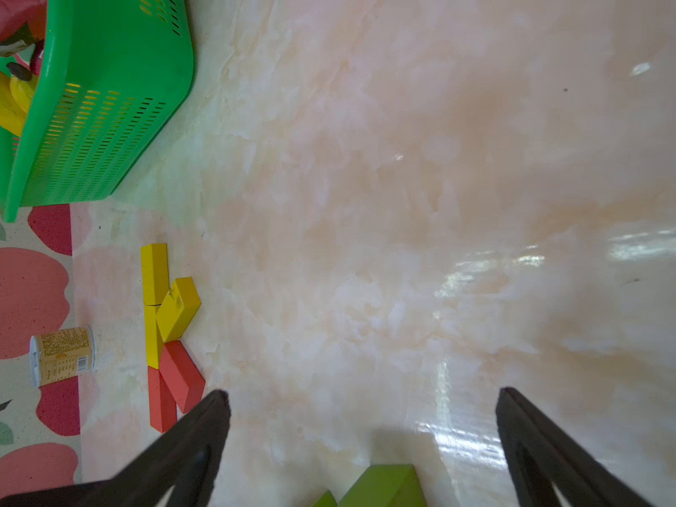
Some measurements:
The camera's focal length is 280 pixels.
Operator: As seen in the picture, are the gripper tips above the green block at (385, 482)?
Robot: Yes.
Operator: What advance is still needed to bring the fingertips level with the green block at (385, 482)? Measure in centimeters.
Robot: Approx. 1.5 centimeters.
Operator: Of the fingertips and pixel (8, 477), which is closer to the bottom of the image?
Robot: Pixel (8, 477).
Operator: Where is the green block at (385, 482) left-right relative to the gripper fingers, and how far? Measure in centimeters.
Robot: Right 1.3 centimeters.
